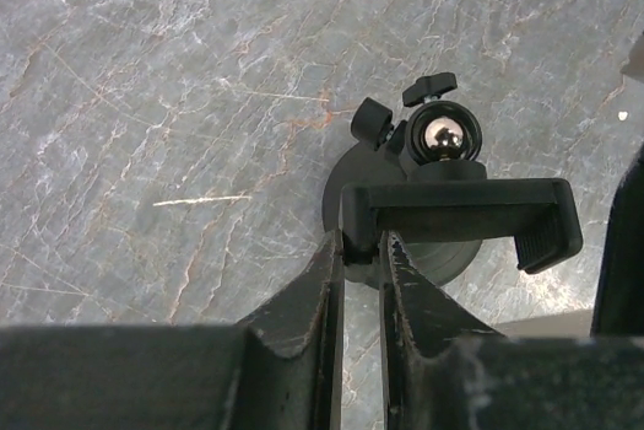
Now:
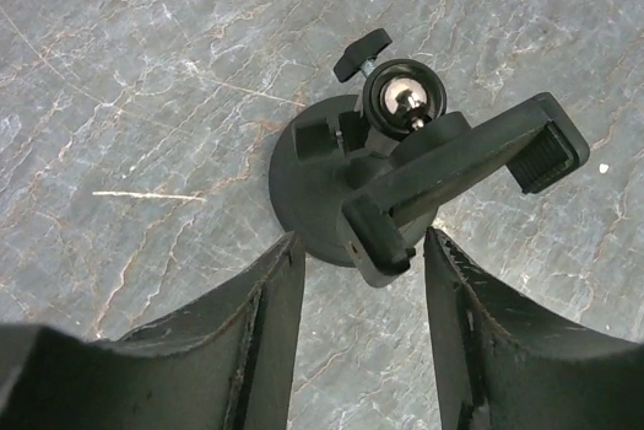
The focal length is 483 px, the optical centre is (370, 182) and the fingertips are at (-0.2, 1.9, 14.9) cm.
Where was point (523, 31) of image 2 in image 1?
[522, 1]
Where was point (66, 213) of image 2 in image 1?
[133, 225]
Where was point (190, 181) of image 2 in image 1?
[236, 182]
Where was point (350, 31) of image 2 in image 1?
[360, 28]
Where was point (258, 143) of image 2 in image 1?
[291, 140]
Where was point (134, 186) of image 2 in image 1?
[187, 193]
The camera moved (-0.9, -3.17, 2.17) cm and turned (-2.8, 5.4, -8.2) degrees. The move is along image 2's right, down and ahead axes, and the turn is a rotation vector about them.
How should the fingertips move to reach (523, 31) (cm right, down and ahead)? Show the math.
In image 1: (522, 1)
Lens distortion: small
Without the rotation = (522, 1) rotated by (2.8, -5.4, 8.2) degrees = (501, -1)
Shift in y = -1 - 31 = -32 px
Pixels from centre = -1 - 182 = -183 px
Depth = (focal length * move down - pixels from centre * move ahead) / shift = (483 * (-3.17) - (-183) * 2.17) / (-32) = (-1531.11 - (-397.11)) / (-32) = -1134 / (-32) = 35.4 cm
Right of the camera = (x - centre x) * depth / focal length = (523 - 370) * 35.4 / 483 = 11.2 cm
Down from the camera = (y - centre y) * depth / focal length = (31 - 182) * 35.4 / 483 = -11.1 cm
Offset = (right, down, depth) - fingertips = (11.2, -11.1, 35.4) - (-0.2, 1.9, 14.9) = (11.4, -13.0, 20.5) cm
Between the fingers? no
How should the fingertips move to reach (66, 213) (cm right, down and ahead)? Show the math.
In image 1: (133, 225)
Lens distortion: small
Without the rotation = (133, 225) rotated by (2.8, -5.4, 8.2) degrees = (72, 164)
Shift in y = 164 - 213 = -49 px
Pixels from centre = 164 - 182 = -18 px
Depth = (focal length * move down - pixels from centre * move ahead) / shift = (483 * (-3.17) - (-18) * 2.17) / (-49) = (-1531.11 - (-39.06)) / (-49) = -1492.05 / (-49) = 30.4 cm
Right of the camera ~ -19.4 cm
Down from the camera ~ 2.0 cm
Offset = (right, down, depth) - fingertips = (-19.4, 2.0, 30.4) - (-0.2, 1.9, 14.9) = (-19.2, 0.1, 15.5) cm
Between the fingers? no
